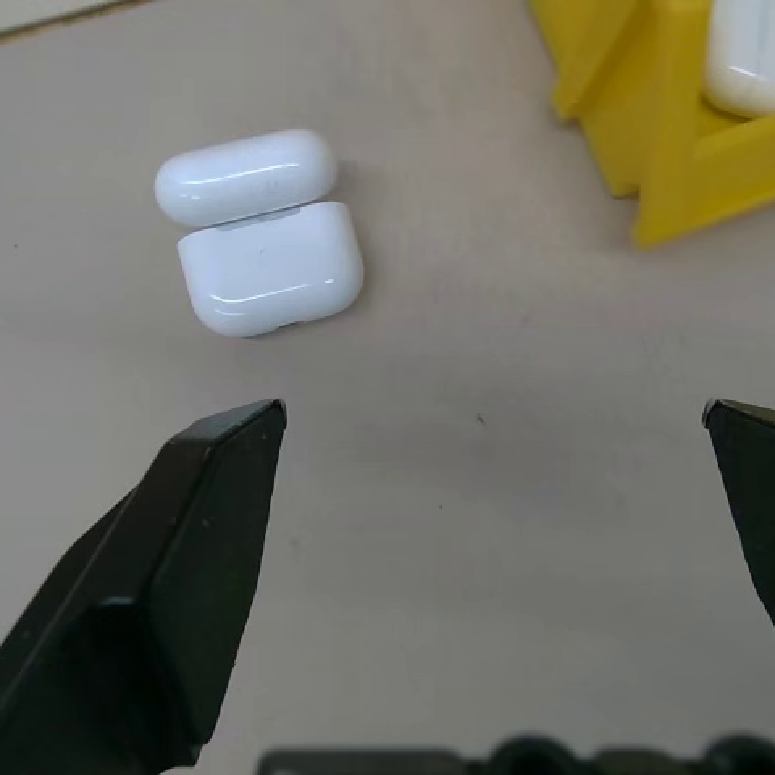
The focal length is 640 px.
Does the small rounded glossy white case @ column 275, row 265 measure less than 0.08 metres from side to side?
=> Yes
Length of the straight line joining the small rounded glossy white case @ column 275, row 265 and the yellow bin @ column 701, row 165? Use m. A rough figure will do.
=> 0.12 metres
